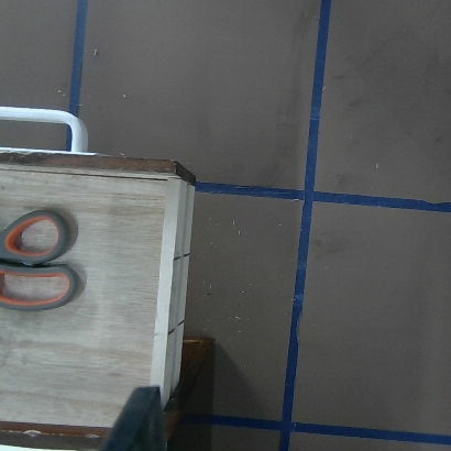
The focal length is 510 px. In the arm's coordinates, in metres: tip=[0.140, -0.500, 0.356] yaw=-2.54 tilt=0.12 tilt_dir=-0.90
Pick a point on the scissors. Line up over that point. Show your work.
Scissors: at (15, 283)
Where the gripper would land: (295, 274)
Gap right in the picture ≈ -0.219 m
Gap up in the picture ≈ 0.012 m
Picture right, in the arm's axes = (cos(yaw), sin(yaw)) = (cos(-2.54), sin(-2.54)) = (-0.824, -0.566)
Picture up, in the arm's axes = (-sin(yaw), cos(yaw)) = (0.566, -0.824)
Move = gap right × picture right + gap up × picture up = -0.219 × (-0.824, -0.566) + 0.012 × (0.566, -0.824) = (0.187, 0.114) m
Target = tip + move = (0.140, -0.500) + (0.187, 0.114) = (0.327, -0.386) m
Length of the move = √(0.187² + 0.114²) = 0.219 m
Lined up to begin with (within 0.02 m)? 0.219 ≥ 0.02, so no
